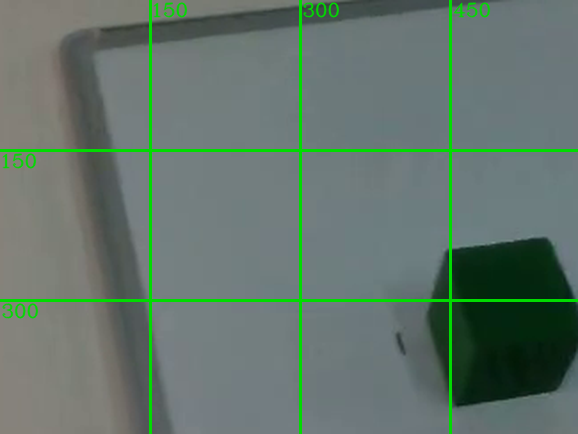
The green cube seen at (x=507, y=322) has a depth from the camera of 43 cm.
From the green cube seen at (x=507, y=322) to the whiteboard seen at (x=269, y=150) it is 18 cm.
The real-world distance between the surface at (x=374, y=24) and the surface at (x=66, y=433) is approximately 30 cm.
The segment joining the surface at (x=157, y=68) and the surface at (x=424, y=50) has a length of 15 cm.
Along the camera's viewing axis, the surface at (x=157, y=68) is 60 cm out.
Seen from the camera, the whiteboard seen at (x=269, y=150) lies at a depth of 56 cm.
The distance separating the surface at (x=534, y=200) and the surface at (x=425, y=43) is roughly 13 cm.
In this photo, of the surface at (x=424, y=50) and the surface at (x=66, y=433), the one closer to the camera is the surface at (x=66, y=433).
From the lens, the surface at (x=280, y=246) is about 52 cm away.
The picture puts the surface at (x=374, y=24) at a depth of 63 cm.
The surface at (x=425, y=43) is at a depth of 62 cm.
